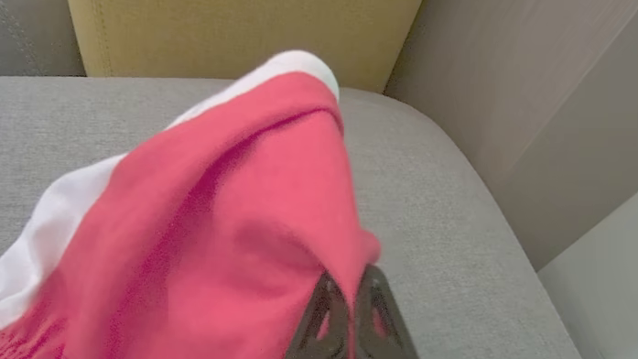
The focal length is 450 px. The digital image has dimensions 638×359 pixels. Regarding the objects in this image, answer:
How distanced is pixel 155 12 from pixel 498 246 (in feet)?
1.011

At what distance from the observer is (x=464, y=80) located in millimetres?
435

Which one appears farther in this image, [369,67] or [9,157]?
[369,67]

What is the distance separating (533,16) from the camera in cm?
36.3

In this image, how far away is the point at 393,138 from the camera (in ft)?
1.161

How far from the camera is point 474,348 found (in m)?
0.230

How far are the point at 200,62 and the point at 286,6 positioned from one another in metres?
0.087

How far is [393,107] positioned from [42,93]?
0.254 meters

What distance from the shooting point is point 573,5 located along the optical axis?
0.330 m

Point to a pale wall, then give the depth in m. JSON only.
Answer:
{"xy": [583, 44], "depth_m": 0.320}

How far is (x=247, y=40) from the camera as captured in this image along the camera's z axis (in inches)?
15.59

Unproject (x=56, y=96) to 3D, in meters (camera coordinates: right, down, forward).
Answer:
(-0.162, -0.050, 0.296)

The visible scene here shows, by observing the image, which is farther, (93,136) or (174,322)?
(93,136)

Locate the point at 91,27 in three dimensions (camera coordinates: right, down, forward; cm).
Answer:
(-18.2, -12.1, 38.9)

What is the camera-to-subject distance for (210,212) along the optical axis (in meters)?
0.132

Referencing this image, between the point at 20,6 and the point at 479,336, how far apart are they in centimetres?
45.3

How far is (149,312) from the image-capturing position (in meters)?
0.137

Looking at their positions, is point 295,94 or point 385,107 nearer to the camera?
point 295,94
